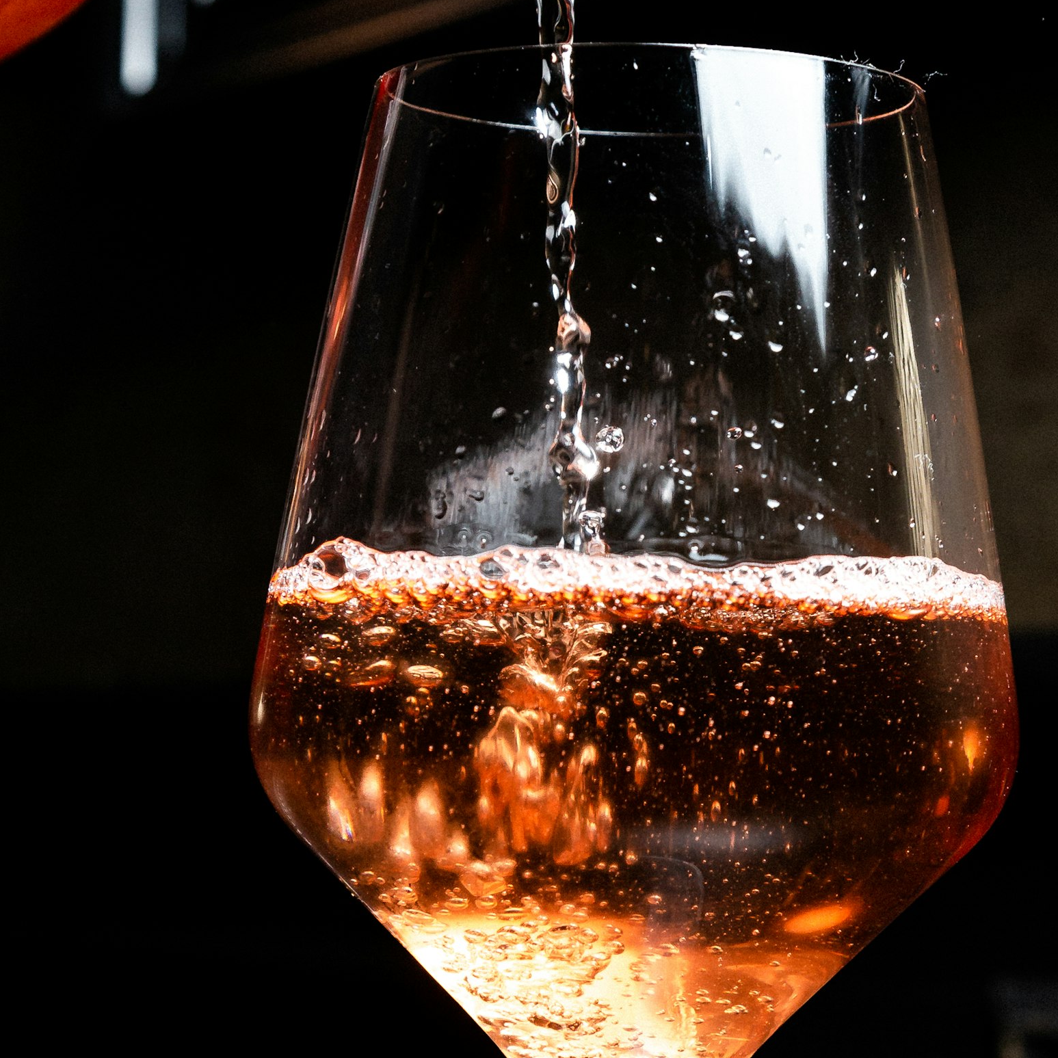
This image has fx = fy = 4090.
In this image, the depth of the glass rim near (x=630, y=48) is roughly 50.0 cm.
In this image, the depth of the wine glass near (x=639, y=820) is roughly 48.9 cm.
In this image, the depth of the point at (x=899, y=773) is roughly 50.6 cm.
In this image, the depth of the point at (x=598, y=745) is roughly 49.0 cm.
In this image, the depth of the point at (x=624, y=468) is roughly 49.5 cm.
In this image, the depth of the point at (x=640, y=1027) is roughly 50.8 cm.
